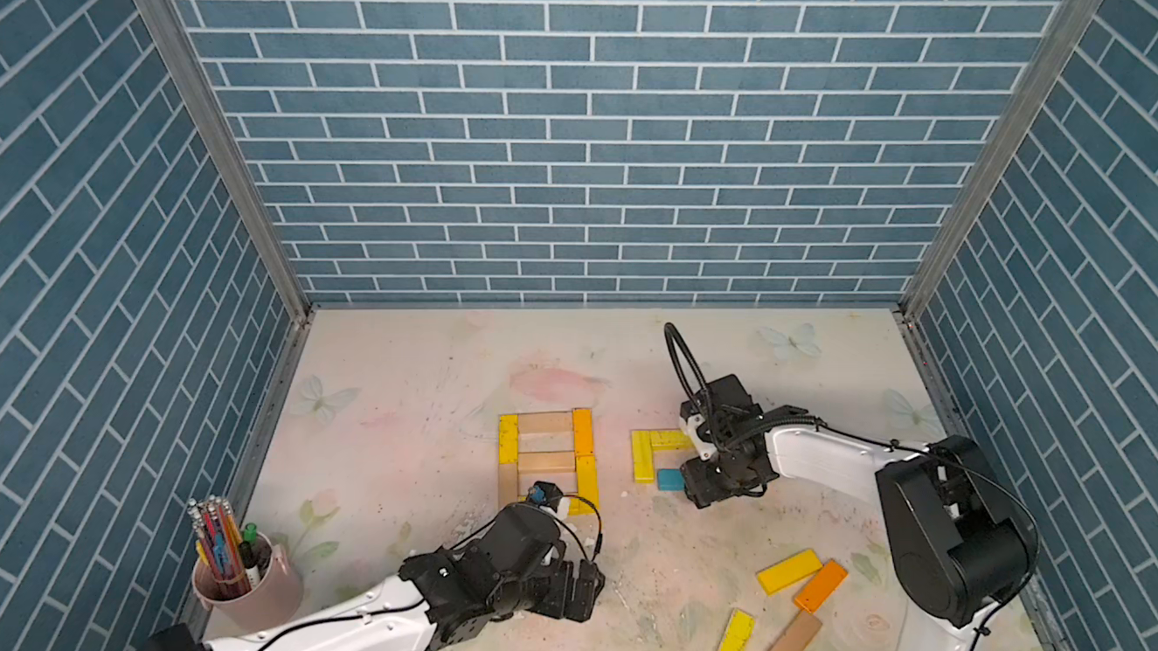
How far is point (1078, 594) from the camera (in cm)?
86.3
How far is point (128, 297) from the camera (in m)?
0.799
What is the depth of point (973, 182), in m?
1.050
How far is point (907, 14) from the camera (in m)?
0.861
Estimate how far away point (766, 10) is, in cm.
85.4
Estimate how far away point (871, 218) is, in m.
1.117
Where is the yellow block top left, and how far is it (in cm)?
(509, 425), 104.4 cm
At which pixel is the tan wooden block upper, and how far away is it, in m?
(530, 423), 1.056 m
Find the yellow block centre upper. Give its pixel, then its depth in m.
(587, 474), 0.994 m
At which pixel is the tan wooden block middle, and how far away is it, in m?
(509, 478), 0.989 m
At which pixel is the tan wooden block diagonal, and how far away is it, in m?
(527, 460), 1.011 m
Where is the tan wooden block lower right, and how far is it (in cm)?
(793, 639), 84.8 cm
